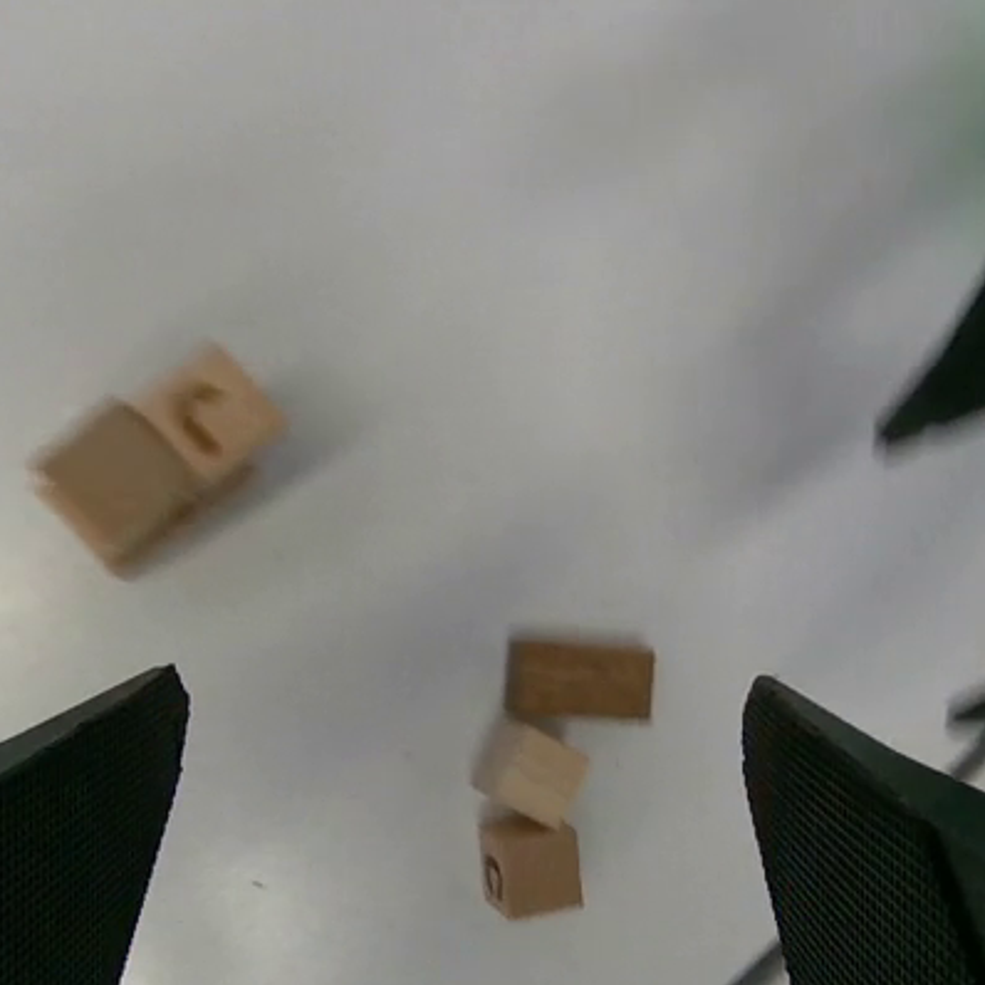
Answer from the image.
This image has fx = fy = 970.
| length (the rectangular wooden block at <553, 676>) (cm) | 6 |
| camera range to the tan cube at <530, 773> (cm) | 36 |
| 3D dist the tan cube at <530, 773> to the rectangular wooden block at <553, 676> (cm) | 4 |
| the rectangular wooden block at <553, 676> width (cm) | 3 |
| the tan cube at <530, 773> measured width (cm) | 4 |
